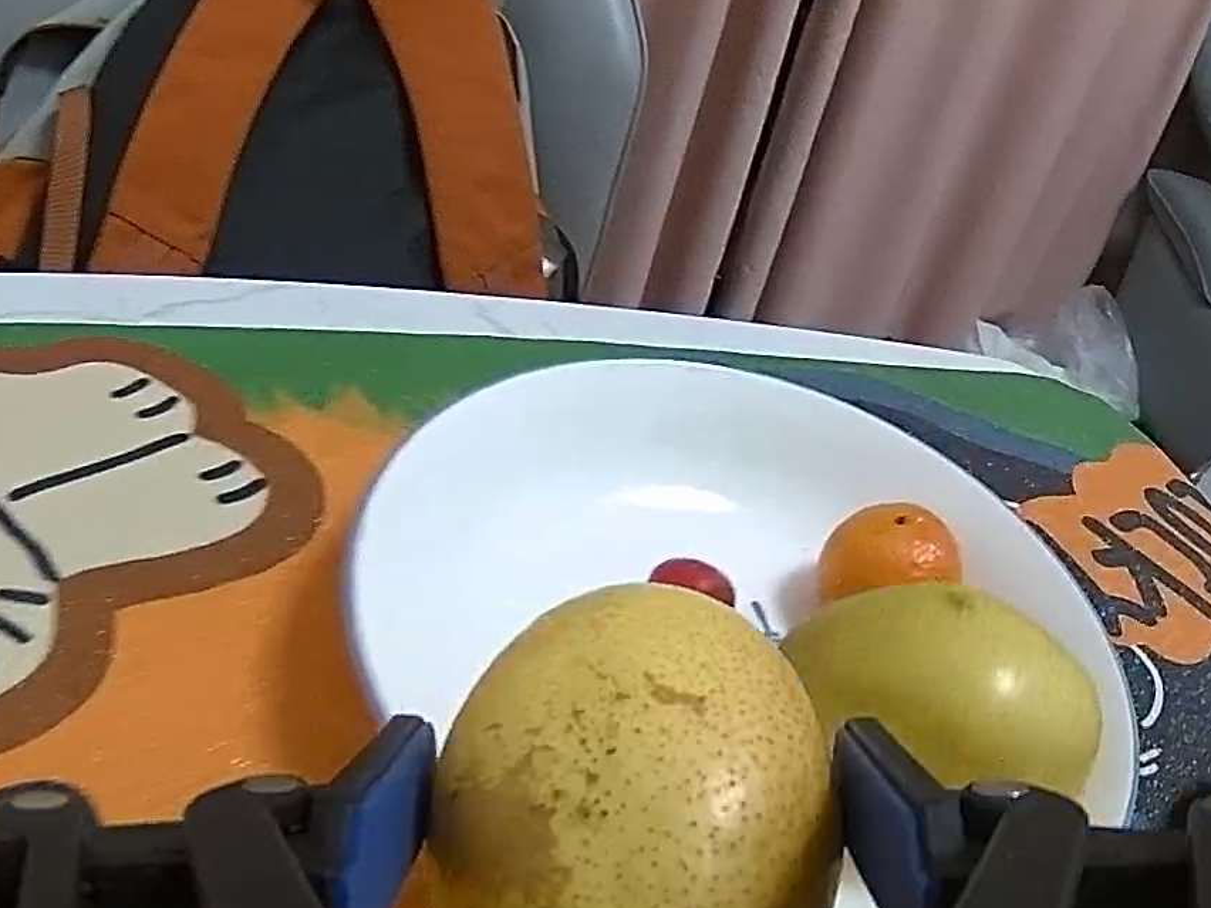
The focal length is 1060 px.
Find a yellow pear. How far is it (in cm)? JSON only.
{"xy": [631, 793], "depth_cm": 11.9}
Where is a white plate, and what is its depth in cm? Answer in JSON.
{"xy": [552, 485], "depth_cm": 30.3}
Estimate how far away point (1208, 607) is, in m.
0.38
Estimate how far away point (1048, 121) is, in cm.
170.9
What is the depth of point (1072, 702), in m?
0.23
